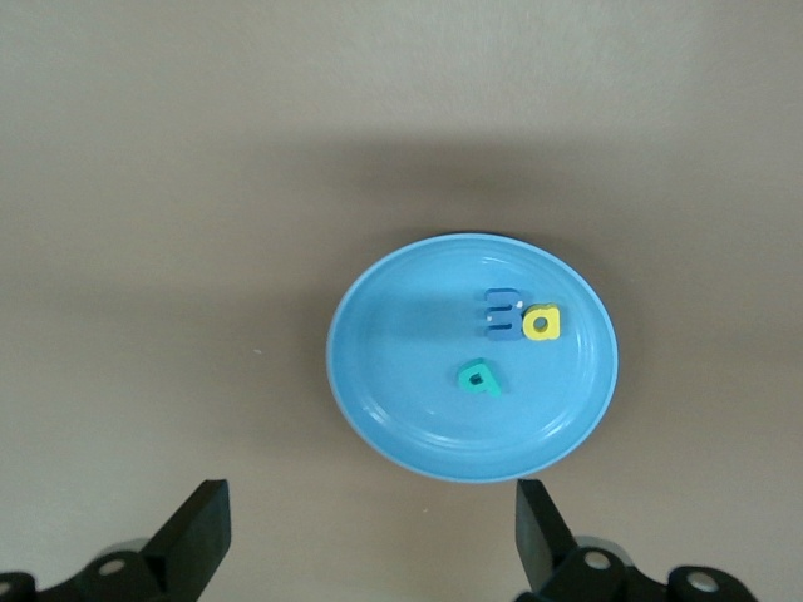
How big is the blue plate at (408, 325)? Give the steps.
True span ≈ 19.6 cm
Edges: (328, 358), (616, 358)
Span in the image = 616 - 328 = 288 px
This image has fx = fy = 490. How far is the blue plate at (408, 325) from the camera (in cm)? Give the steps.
Distance from the camera = focal length · true span / span in the image = 490 · 19.6 / 288 = 33.3 cm
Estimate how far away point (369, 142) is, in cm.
30.4
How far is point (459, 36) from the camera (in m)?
0.275
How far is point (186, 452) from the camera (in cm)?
42.9
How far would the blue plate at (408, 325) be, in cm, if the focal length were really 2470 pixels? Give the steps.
Distance from the camera = focal length · true span / span in the image = 2470 · 19.6 / 288 = 168.1 cm
